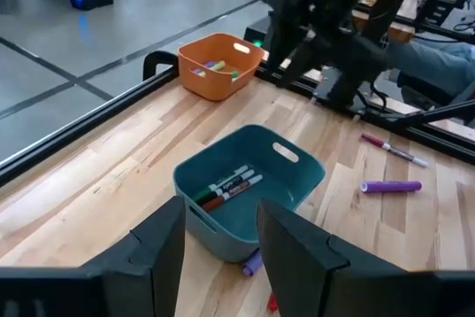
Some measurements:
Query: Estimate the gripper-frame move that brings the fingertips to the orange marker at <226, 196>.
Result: 30 millimeters right / 145 millimeters down / 301 millimeters forward
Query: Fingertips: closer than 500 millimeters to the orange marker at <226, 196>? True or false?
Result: True
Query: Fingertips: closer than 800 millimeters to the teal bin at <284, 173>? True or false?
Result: True
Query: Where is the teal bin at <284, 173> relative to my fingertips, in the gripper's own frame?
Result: 129 millimeters right / 124 millimeters down / 340 millimeters forward
